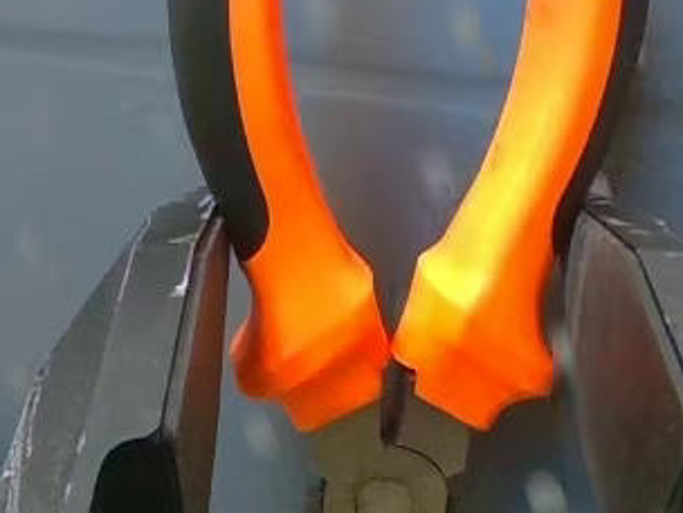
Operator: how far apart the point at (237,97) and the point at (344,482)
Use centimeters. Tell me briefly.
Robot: About 6 centimeters, straight-line.
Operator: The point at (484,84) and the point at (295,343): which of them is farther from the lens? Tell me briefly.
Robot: The point at (484,84) is the farther one.
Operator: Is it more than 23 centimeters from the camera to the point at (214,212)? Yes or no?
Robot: no
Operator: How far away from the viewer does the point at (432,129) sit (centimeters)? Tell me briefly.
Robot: 15 centimeters, roughly.
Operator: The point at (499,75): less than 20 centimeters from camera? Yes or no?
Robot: yes
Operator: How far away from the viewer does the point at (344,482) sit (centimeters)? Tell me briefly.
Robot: Roughly 14 centimeters from the viewpoint.
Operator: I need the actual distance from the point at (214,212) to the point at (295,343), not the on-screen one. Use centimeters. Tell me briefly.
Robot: About 2 centimeters.
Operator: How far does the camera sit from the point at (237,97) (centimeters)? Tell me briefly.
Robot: Roughly 11 centimeters from the viewpoint.
